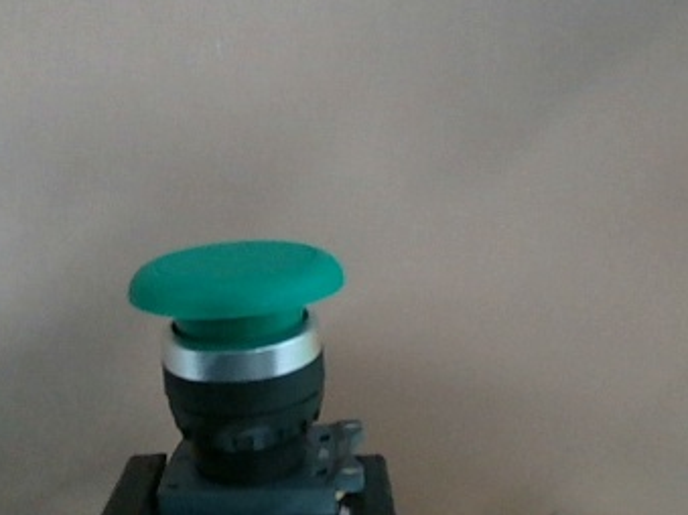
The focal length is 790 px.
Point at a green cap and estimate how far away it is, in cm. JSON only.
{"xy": [232, 292], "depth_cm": 13.7}
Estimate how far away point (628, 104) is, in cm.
31.7
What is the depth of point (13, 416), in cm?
32.6
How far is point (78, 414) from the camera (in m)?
0.33
